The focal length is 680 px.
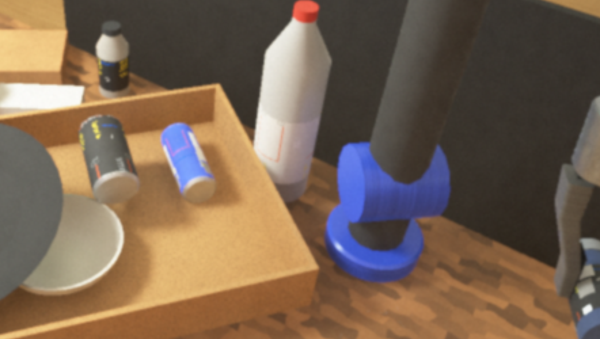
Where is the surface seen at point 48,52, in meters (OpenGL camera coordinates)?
(-0.452, 0.211, -1.176)

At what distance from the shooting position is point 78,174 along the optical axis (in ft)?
3.337

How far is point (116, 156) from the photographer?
91.1cm

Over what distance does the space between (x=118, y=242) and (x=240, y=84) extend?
660mm

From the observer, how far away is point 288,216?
91.8cm

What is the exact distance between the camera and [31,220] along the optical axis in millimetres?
819

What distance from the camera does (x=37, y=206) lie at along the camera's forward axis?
82.6 cm

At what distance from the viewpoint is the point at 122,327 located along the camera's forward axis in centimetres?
78.5

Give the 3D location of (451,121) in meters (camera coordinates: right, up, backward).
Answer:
(0.271, 0.088, -1.279)

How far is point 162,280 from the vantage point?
2.944 feet

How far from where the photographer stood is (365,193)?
853 millimetres

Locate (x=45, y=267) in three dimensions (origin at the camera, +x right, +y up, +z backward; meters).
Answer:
(-0.338, -0.132, -0.877)

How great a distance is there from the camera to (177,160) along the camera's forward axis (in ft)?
3.305
